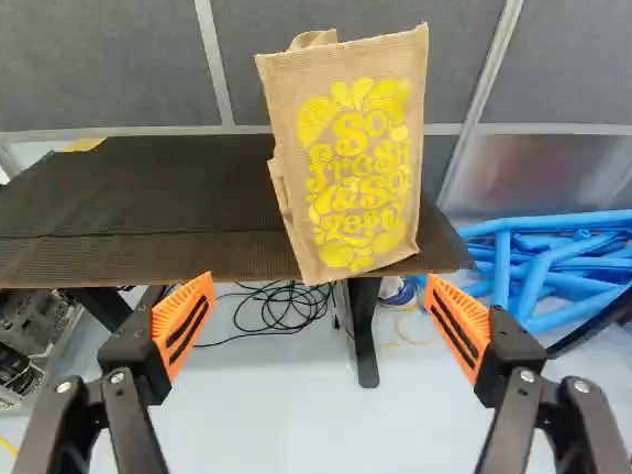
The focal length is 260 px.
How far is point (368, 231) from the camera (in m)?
0.41
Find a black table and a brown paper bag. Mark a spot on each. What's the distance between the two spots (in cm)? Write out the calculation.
Black table: pixel (101, 217), depth ≈ 56.6 cm
Brown paper bag: pixel (359, 157), depth ≈ 34.9 cm
Gap across the image ≈ 53.7 cm
Depth gap = 56.6 − 34.9 = 21.7 cm
Straight-line distance = √(gap across the image² + depth gap²) = √(53.7² + 21.7²) = 57.9 cm
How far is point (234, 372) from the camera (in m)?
0.93
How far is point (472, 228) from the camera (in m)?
1.21
